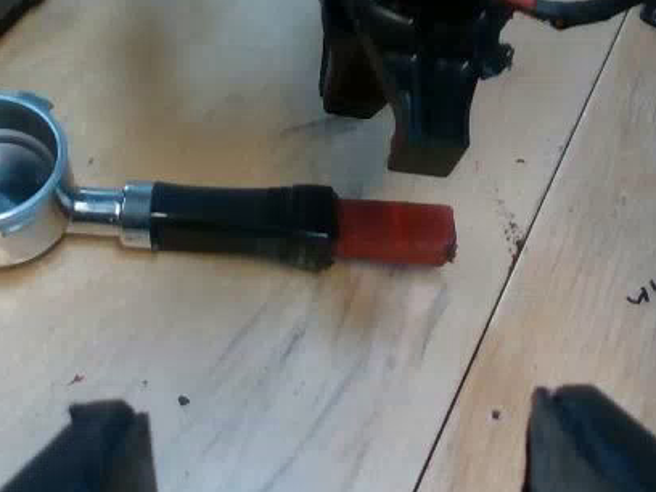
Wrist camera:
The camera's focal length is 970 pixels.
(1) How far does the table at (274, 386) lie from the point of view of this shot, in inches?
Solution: Close to 14.0 in.
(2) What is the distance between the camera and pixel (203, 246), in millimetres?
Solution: I'd say 375 mm.
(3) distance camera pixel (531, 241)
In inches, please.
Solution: Roughly 16.3 in.
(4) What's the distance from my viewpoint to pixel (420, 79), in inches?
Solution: That's 11.5 in.
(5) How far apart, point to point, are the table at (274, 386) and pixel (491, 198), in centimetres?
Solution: It's about 13.5 cm.
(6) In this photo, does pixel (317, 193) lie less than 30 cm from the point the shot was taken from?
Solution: No.
